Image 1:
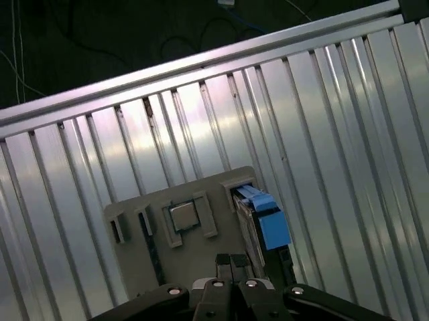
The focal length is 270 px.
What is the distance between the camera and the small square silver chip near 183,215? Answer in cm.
34.5cm, roughly.
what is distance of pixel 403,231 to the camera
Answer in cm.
Roughly 37.6cm from the viewpoint.
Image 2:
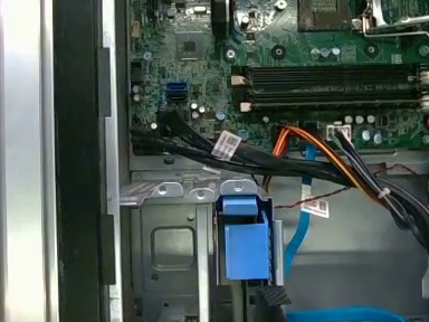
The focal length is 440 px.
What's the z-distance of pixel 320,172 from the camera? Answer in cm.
I'd estimate 30.2cm.
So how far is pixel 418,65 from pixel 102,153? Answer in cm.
Best guess: 26.4cm.
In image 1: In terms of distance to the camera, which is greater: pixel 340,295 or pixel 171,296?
That would be pixel 340,295.
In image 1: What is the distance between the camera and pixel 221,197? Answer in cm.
It's about 35.6cm away.
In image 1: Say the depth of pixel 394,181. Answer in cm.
I'd say 37.4cm.
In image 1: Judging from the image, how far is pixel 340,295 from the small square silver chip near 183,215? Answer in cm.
I get 25.1cm.
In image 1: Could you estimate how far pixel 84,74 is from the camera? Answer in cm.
About 118.1cm.
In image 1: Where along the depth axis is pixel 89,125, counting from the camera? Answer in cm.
36.1cm.
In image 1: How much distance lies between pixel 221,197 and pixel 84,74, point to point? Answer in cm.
Looks like 111.0cm.
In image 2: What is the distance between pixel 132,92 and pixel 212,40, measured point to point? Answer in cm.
roughly 7.6cm
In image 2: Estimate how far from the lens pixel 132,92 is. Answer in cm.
About 34.8cm.
